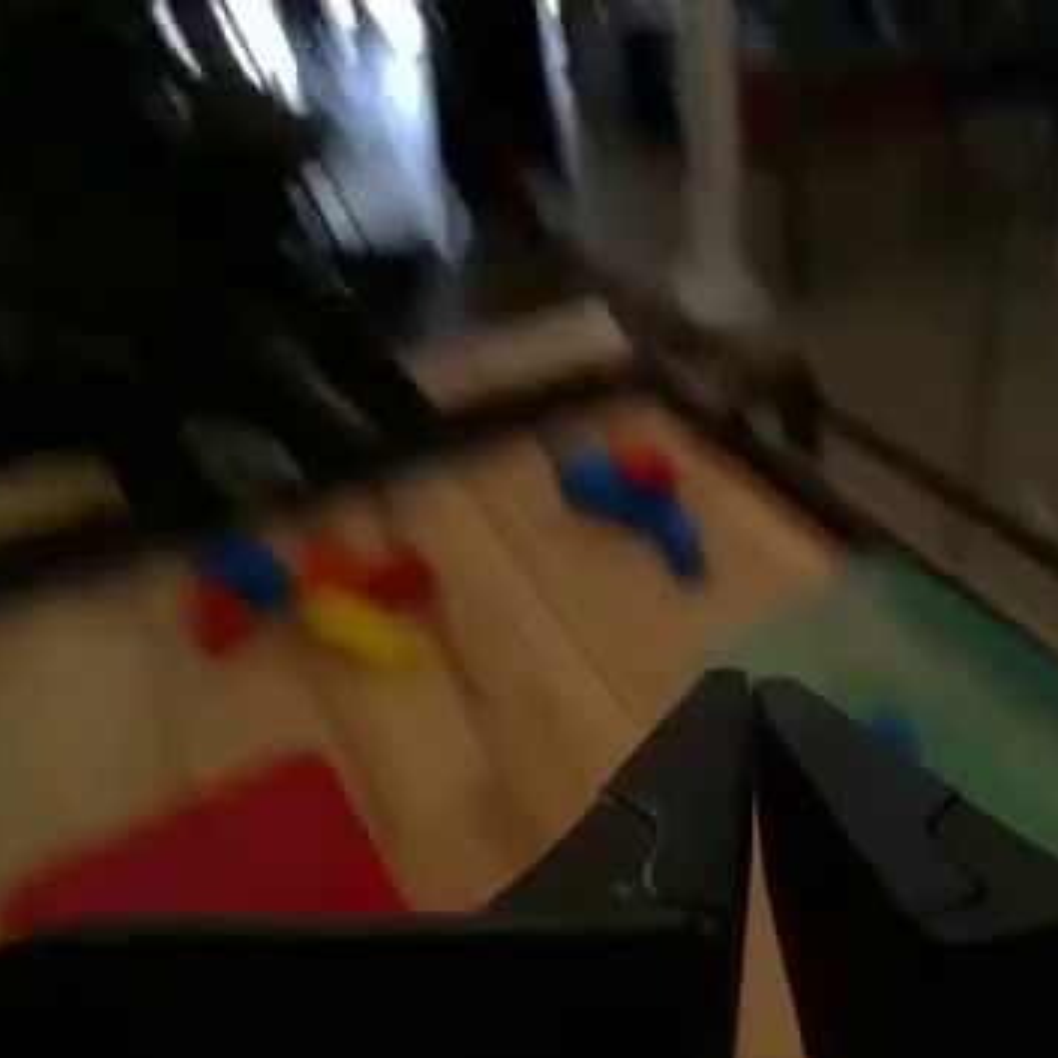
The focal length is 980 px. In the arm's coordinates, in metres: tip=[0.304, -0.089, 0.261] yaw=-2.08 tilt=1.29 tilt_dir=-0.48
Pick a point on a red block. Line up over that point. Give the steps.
Red block: pixel (253, 852)
Where the gripper would land: below the image
Gap right in the image ≈ -0.184 m
Gap up in the image ≈ 0.146 m
Image right, in the arm's axes = (cos(yaw), sin(yaw)) = (cos(-2.08), sin(-2.08)) = (-0.487, -0.873)
Image up, in the arm's axes = (-sin(yaw), cos(yaw)) = (0.873, -0.487)
Move = gap right × image right + gap up × image up = -0.184 × (-0.487, -0.873) + 0.146 × (0.873, -0.487) = (0.217, 0.090) m
New position = tip + move = (0.304, -0.089) + (0.217, 0.090) = (0.521, 0.001) m
Distance to move = √(0.217² + 0.090²) = 0.235 m
Lined up before the move (within 0.02 m)? 0.235 ≥ 0.02, so no
